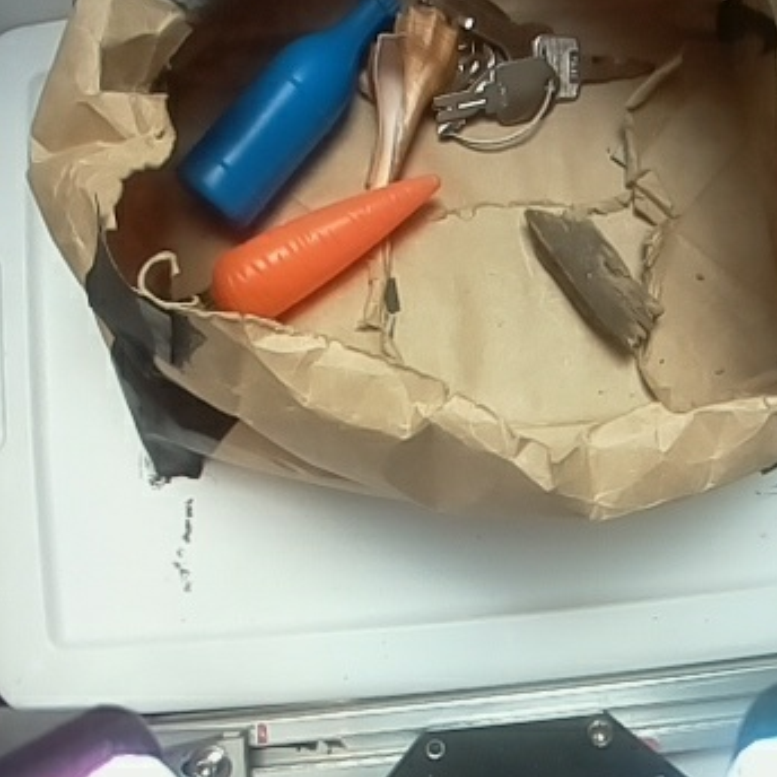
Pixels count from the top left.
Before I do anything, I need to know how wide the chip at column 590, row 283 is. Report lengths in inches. 1.0 in
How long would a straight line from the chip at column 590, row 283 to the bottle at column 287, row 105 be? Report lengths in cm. 13.7 cm
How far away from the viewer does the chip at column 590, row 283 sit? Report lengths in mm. 288 mm
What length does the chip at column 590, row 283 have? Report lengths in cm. 6.6 cm
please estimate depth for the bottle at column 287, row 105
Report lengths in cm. 28.6 cm
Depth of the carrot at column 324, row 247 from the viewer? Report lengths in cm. 28.6 cm
